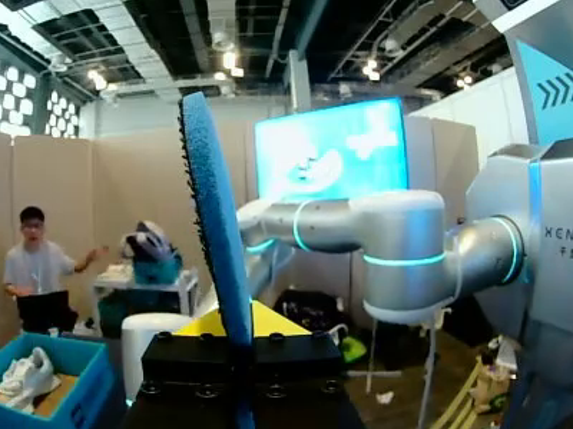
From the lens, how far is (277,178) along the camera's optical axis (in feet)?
6.852

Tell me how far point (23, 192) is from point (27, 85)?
193.65 inches

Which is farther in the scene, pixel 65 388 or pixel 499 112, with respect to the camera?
pixel 499 112

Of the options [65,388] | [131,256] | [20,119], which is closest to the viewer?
[65,388]

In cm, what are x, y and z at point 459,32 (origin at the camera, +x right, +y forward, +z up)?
(365.0, 455.6, 348.4)

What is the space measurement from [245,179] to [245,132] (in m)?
0.388

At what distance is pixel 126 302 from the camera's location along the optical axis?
2.001 m

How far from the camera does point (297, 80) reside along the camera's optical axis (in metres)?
5.769

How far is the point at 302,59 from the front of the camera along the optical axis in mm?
5717

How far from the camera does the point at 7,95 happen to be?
12.223ft

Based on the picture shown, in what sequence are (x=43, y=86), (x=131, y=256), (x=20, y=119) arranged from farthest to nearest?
(x=43, y=86) → (x=20, y=119) → (x=131, y=256)

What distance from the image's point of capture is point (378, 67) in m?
6.292

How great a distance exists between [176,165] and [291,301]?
56.92 inches

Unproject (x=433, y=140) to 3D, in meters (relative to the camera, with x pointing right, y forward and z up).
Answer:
(1.293, 2.361, 0.601)

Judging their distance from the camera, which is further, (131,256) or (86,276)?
(86,276)

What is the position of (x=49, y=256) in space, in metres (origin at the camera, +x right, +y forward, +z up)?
(-1.742, 1.743, -0.366)

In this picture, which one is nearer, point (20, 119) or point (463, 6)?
point (463, 6)

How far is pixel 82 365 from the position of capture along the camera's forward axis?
674 millimetres

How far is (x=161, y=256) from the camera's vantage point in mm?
1890

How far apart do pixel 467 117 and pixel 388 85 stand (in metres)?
4.398

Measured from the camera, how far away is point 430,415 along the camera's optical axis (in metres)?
1.379

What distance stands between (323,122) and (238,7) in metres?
4.364

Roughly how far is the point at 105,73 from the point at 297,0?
4643 mm
